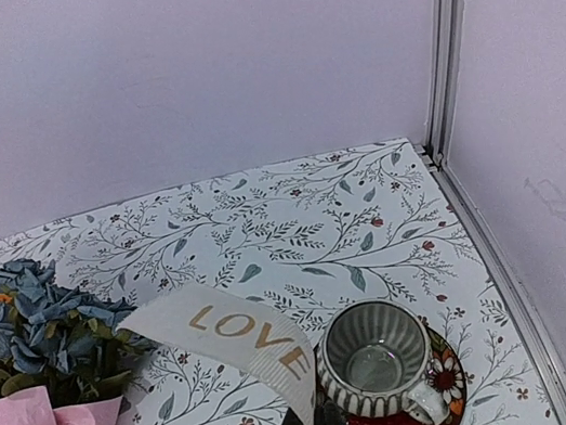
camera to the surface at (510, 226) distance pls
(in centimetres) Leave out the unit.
42.2

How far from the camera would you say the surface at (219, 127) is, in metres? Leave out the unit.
0.522

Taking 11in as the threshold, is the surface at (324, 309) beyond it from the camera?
yep

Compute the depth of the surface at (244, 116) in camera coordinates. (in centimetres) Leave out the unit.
51.5

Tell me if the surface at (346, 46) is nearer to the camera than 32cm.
nope

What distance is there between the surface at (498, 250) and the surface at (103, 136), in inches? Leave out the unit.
23.4

